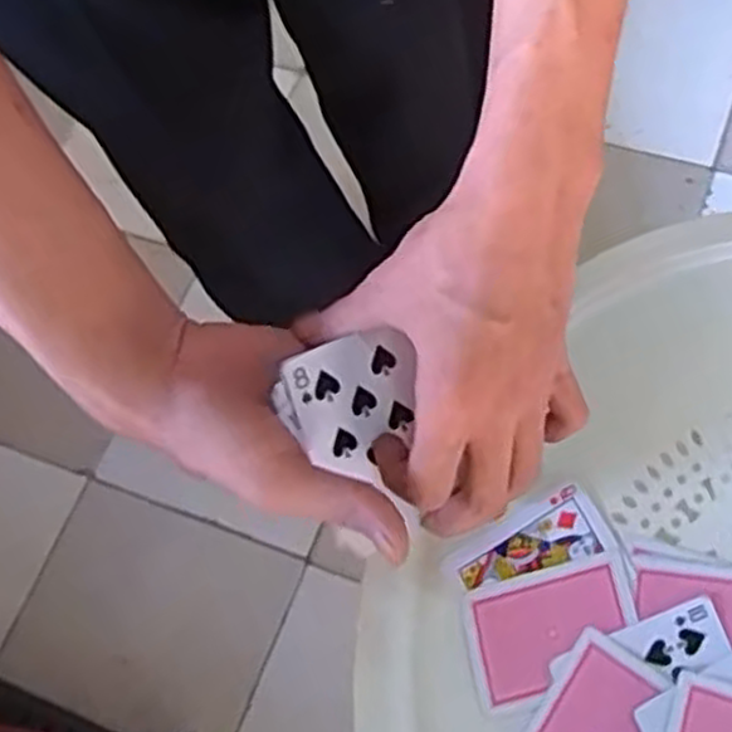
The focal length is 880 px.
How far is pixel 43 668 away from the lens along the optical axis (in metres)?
1.05

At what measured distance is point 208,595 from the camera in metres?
1.05

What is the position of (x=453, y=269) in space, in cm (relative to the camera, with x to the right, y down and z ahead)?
(3.6, -3.9, 34.5)

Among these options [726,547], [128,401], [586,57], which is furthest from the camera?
[726,547]

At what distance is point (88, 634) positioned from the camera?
3.467ft

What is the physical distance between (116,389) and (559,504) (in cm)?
22.5

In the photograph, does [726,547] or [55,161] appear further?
[726,547]

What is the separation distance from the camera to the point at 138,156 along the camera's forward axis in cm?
56.8

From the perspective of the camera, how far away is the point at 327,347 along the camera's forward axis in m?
0.39

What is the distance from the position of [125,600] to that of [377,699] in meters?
0.67

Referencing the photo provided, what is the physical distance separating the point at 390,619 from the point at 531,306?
19.8 cm

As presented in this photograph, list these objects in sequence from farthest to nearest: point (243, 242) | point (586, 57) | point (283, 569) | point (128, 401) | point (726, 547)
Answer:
1. point (283, 569)
2. point (243, 242)
3. point (726, 547)
4. point (128, 401)
5. point (586, 57)

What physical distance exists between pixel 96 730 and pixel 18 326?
0.72 metres

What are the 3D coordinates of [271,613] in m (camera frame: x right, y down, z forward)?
(-0.091, 0.260, 1.017)

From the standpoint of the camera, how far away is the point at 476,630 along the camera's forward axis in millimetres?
459

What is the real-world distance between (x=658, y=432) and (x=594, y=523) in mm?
60

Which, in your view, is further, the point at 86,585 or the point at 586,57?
the point at 86,585

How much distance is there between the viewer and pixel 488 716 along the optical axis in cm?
44.7

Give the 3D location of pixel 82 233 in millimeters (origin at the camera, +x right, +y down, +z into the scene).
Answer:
(-111, -56, 383)

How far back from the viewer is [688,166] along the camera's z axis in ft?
3.33

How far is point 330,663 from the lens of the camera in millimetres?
977

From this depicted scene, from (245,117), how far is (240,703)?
639 mm

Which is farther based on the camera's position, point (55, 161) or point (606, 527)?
point (606, 527)
